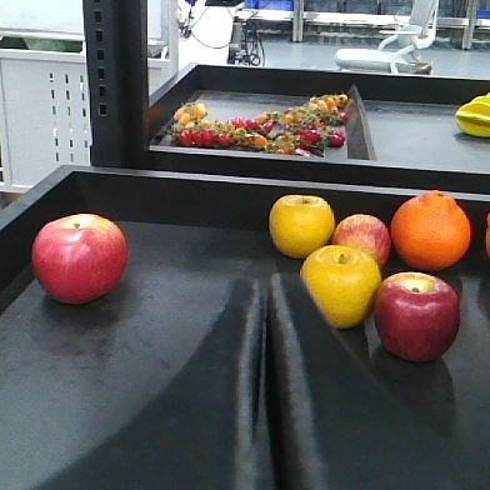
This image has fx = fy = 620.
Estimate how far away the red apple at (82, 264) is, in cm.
64.9
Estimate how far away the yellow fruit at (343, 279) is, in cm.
61.2
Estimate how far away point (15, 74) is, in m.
1.90
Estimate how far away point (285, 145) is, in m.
1.13
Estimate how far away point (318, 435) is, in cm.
6.8
